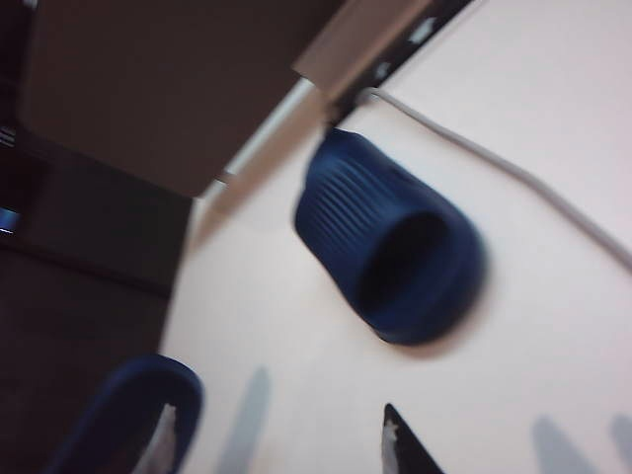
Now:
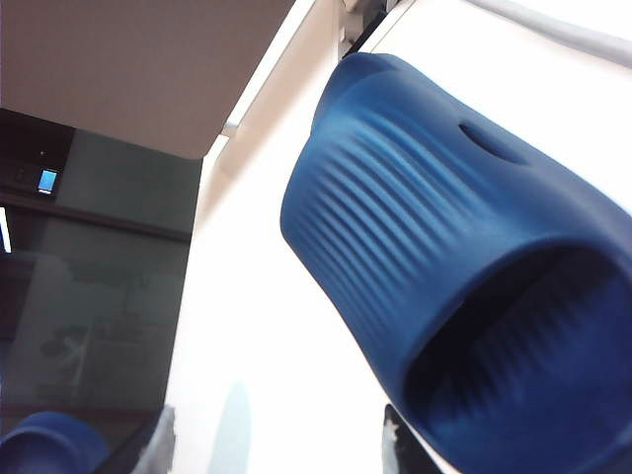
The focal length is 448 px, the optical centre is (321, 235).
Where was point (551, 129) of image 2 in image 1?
[434, 175]
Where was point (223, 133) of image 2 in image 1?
[220, 179]
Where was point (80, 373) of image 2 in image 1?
[17, 417]
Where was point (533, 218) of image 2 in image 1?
[416, 204]
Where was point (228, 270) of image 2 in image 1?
[220, 282]
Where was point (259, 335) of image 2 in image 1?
[249, 320]
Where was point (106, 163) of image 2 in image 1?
[74, 208]
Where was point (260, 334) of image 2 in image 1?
[250, 319]
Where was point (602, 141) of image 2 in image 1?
[453, 180]
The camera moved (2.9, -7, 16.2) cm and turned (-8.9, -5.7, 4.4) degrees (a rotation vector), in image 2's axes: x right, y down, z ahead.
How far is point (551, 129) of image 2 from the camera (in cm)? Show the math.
Match in image 1: (434, 175)
Lens distortion: small
With the camera's turn undone = (434, 175) rotated by (8.9, 5.7, -4.4) degrees = (480, 88)
Parallax in x = 480 - 551 = -71 px
Pixels from centre = 480 - 321 = 159 px
Depth = (focal length × move right - pixels from centre × move ahead) / parallax = (448 × 2.9 - 159 × 16.2) / (-71) = (1299.2 - 2575.8) / (-71) = -1276.6 / (-71) = 18.0 cm
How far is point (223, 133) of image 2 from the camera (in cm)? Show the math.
Match in image 1: (220, 179)
Lens distortion: small
With the camera's turn undone = (220, 179) rotated by (8.9, 5.7, -4.4) degrees = (257, 114)
Parallax in x = 257 - 223 = 34 px
Pixels from centre = 257 - 321 = -64 px
Depth = (focal length × move right - pixels from centre × move ahead) / parallax = (448 × 2.9 - (-64) × 16.2) / 34 = (1299.2 - (-1036.8)) / 34 = 2336 / 34 = 68.7 cm
